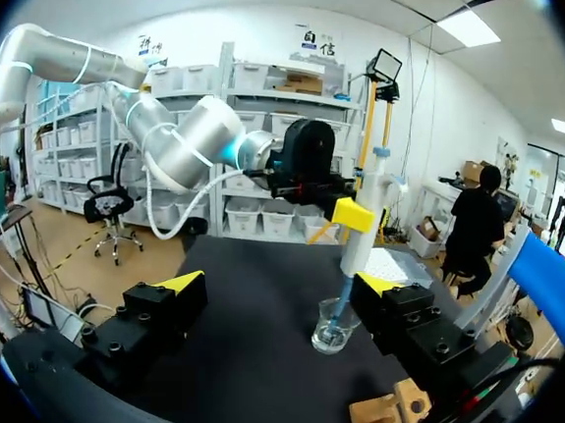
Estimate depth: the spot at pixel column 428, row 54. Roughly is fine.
About 1.54m.

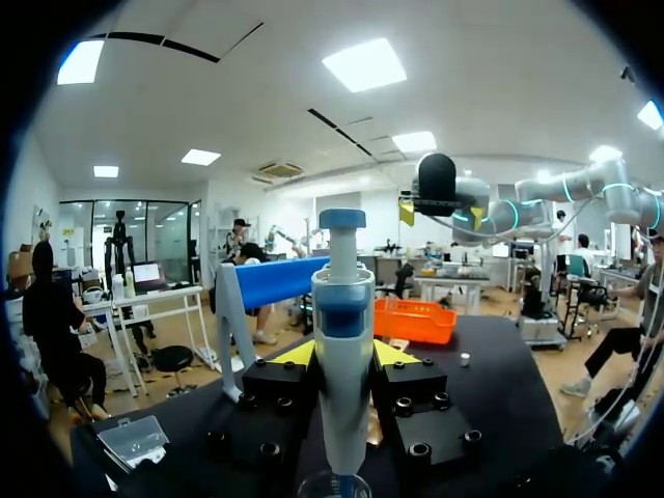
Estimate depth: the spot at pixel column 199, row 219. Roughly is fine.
About 4.39m.

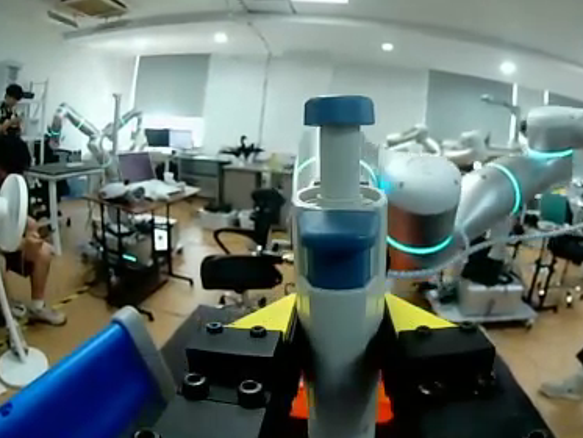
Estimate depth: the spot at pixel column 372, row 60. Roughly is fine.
About 4.68m.

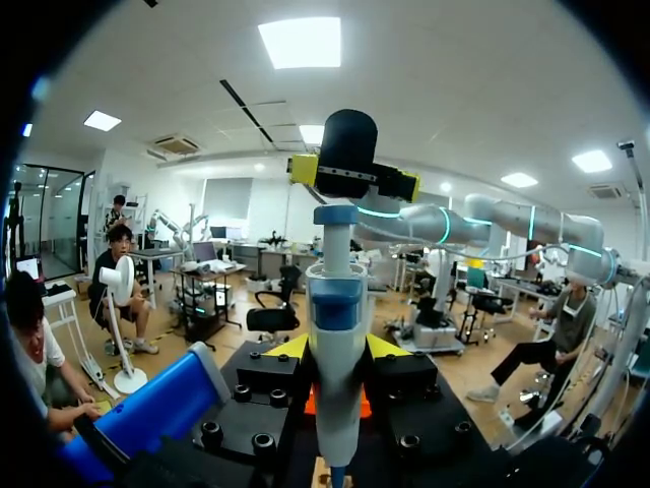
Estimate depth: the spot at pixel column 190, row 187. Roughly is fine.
About 4.90m.

